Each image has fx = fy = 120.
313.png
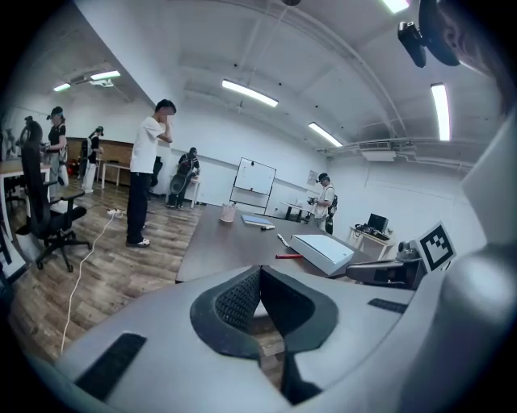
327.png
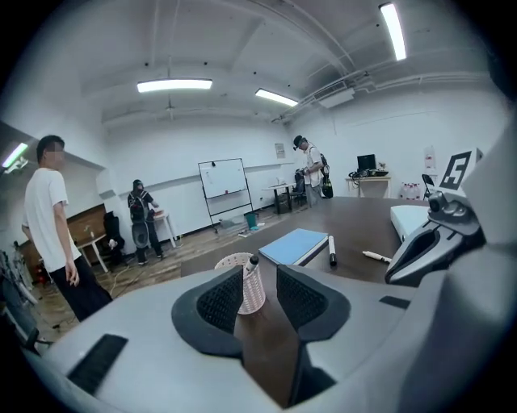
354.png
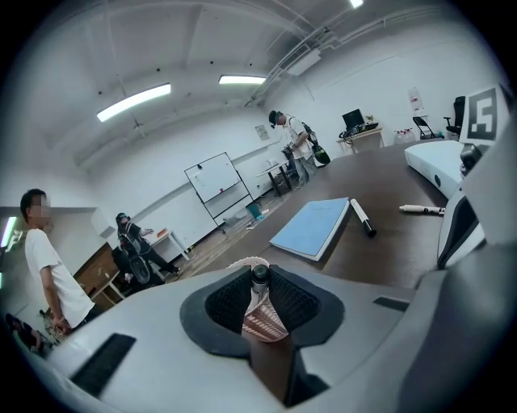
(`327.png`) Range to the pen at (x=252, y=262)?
~0.6 feet.
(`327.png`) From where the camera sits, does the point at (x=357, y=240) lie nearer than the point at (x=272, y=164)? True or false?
True.
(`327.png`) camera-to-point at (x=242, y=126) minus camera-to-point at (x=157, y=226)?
~3.1 feet.
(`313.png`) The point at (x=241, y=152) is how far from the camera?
~11.4 feet.
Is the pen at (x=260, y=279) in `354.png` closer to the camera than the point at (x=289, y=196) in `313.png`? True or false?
True.
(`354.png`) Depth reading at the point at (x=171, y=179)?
~8.0 feet.
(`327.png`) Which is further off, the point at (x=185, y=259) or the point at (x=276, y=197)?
The point at (x=276, y=197).
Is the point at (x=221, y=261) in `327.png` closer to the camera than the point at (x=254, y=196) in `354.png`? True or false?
True.
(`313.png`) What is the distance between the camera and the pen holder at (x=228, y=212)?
~2.3 feet.
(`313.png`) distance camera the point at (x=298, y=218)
~12.5 feet.
